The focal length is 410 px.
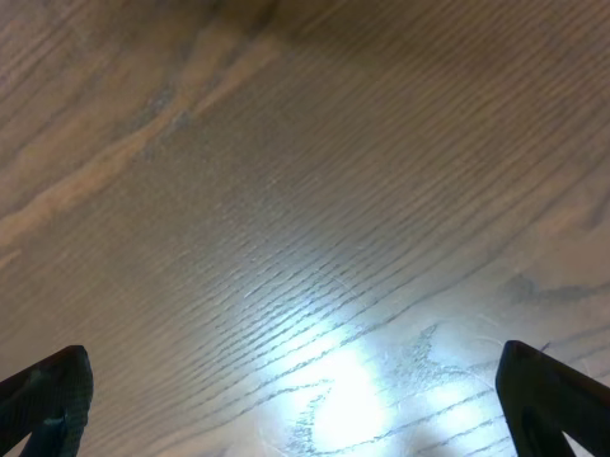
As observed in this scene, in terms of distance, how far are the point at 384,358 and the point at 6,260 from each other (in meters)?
0.246

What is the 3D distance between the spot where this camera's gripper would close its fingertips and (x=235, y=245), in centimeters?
15.8

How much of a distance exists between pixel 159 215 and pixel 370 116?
135 millimetres

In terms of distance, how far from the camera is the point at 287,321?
255mm

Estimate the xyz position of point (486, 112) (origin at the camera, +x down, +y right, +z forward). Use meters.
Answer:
(-0.063, 0.099, 0.227)

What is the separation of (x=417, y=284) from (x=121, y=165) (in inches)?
7.44

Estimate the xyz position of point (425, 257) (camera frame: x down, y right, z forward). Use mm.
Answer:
(17, 70, 244)

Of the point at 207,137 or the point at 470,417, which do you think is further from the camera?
the point at 470,417

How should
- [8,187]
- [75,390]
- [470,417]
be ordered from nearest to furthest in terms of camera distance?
[75,390] → [8,187] → [470,417]

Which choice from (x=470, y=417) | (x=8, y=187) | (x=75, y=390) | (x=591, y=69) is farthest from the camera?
(x=470, y=417)

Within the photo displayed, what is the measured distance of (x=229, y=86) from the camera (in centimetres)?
22.8

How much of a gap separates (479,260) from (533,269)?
32 mm

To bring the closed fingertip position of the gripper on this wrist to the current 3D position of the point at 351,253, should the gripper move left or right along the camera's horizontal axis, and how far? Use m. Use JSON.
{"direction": "right", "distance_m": 0.031}

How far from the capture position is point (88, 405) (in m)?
0.097

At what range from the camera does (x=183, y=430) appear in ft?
0.896

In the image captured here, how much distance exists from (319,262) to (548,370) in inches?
6.75

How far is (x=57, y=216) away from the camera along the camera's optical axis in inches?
9.68

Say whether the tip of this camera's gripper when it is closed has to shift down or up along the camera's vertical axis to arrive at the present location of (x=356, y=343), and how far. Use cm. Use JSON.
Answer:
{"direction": "down", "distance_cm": 3.7}

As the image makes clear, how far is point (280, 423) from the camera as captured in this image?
270mm

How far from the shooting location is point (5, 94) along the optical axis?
232mm

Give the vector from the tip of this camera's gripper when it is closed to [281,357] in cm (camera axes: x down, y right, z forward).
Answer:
(4.7, -1.1, 16.5)

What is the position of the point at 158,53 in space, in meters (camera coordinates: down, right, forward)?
(-0.097, -0.082, 0.226)

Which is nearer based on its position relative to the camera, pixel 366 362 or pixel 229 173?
pixel 229 173

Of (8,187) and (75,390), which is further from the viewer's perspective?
(8,187)

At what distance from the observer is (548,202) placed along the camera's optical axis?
23.6 centimetres

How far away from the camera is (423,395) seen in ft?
0.861

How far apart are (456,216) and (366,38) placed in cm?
11.1
